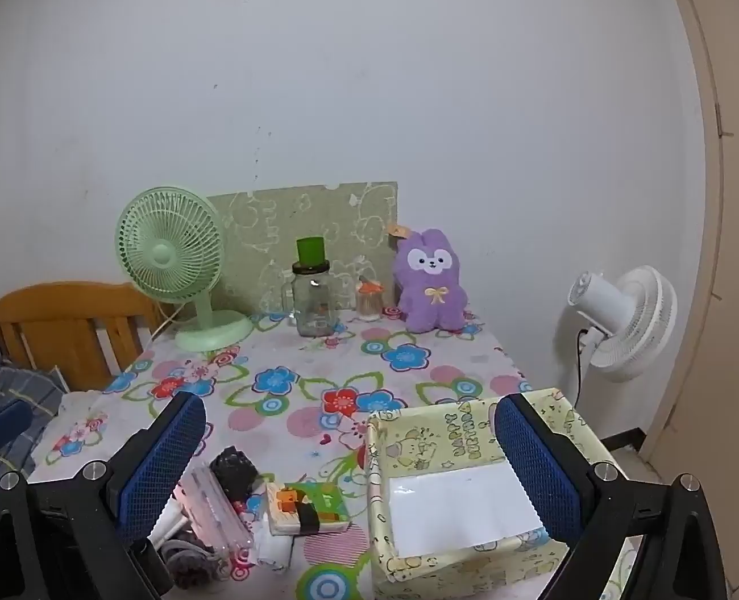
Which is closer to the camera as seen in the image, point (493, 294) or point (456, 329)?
point (456, 329)

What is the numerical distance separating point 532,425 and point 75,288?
106.0cm

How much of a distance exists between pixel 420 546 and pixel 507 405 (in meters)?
0.236

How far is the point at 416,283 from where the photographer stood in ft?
2.233

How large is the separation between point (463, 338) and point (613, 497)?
0.601 metres

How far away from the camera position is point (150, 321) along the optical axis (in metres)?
0.753

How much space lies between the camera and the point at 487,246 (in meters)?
0.783

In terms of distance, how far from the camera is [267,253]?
2.504 feet

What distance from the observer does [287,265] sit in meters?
0.775

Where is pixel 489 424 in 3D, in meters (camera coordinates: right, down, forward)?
(0.119, 0.122, 0.316)

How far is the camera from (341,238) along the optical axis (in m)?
0.763

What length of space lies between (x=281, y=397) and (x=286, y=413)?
1.63 inches

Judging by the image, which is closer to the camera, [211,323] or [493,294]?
[211,323]

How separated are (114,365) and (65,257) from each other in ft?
1.157

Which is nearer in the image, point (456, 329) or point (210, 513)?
point (210, 513)

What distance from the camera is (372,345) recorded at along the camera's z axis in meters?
0.642

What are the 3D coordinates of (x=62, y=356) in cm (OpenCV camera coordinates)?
(-96.6, 18.4, 78.0)

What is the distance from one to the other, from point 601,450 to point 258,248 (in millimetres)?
735

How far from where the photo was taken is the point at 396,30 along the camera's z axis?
60.2cm

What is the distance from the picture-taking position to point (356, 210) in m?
0.744

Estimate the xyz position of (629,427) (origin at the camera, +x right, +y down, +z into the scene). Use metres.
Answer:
(1.058, 0.513, 1.061)

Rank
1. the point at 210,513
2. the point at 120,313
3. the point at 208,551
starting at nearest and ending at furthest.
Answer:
the point at 208,551 < the point at 210,513 < the point at 120,313

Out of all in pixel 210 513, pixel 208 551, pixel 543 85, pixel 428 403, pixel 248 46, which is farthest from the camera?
pixel 543 85
